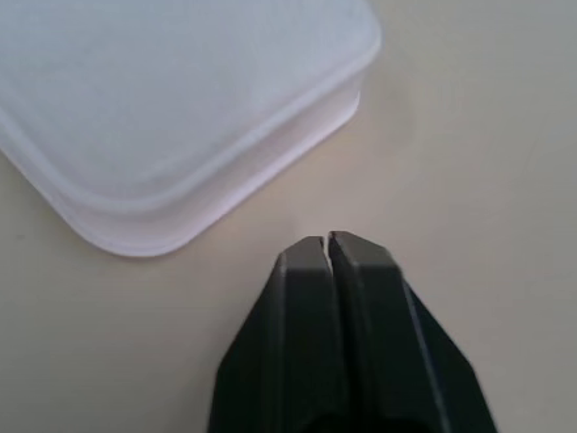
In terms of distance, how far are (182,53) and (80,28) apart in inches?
0.85

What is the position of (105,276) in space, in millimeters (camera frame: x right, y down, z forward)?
(-36, 12, 103)

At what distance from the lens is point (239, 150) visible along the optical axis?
0.322 ft

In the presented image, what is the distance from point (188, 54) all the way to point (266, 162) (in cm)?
2.7

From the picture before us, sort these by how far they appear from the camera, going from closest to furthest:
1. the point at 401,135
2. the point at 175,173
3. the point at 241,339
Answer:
the point at 241,339
the point at 175,173
the point at 401,135

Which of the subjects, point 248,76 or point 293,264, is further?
point 248,76

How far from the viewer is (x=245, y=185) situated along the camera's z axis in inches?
4.42

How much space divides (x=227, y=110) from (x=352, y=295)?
0.05 meters

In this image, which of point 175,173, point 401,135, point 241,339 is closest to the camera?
point 241,339

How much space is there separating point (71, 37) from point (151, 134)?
30 mm

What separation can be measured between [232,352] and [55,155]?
5.2cm

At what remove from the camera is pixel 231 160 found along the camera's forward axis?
0.321 feet

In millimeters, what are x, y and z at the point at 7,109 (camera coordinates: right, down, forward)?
(-52, -20, 97)

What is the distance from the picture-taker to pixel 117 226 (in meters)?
0.10

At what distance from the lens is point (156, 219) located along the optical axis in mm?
96

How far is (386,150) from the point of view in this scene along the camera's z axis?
0.13 m

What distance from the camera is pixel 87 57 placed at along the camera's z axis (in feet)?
0.34

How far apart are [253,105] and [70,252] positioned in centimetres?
4.7

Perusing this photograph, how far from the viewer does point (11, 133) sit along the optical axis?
0.313ft

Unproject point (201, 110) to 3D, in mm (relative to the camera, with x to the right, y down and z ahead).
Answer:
(-17, -20, 100)

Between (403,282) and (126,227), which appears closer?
(403,282)

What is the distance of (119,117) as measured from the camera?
0.320 feet
